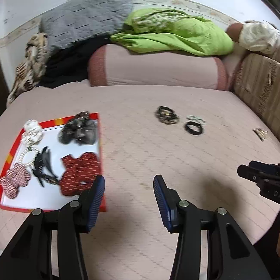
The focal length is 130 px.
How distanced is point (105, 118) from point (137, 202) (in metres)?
0.266

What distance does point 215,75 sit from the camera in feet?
2.016

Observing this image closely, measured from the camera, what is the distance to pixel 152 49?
1.756ft

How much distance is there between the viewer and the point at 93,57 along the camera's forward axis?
1.844 feet

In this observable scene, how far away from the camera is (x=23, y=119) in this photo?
14.92 inches

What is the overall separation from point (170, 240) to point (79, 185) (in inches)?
6.81

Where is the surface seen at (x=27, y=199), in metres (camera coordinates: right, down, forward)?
(-0.224, 0.119, 0.174)

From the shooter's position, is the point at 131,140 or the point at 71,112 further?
the point at 71,112

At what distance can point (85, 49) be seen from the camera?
21.26 inches

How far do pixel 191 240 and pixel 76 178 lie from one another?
0.203 meters

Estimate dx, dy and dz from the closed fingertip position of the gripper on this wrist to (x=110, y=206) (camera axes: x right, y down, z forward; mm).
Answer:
(-38, 74, 72)

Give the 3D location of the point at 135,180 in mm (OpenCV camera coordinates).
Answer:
(-9, 76, 244)

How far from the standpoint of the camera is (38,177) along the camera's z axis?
7.62 inches

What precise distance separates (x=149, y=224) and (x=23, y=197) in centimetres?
25.9

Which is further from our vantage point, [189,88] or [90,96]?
[189,88]

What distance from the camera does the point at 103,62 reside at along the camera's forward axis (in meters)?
0.557

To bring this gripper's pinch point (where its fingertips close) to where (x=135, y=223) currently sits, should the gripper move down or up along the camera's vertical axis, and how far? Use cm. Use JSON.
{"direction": "down", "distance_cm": 9.4}

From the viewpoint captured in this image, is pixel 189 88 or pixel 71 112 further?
pixel 189 88

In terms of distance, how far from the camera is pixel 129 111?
1.374ft

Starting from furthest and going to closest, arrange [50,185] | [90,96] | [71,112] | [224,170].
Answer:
[90,96] > [71,112] > [224,170] > [50,185]

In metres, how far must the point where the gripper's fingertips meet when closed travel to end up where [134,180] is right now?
0.120

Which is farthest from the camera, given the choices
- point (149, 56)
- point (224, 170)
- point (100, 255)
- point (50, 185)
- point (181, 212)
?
point (149, 56)

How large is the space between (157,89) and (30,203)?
1.970 feet

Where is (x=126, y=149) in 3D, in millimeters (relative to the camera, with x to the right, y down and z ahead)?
(-31, 21, 302)

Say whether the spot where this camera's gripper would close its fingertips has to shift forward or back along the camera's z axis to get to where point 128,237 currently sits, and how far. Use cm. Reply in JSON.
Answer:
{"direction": "forward", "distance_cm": 3.6}

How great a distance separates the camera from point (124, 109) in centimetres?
42.7
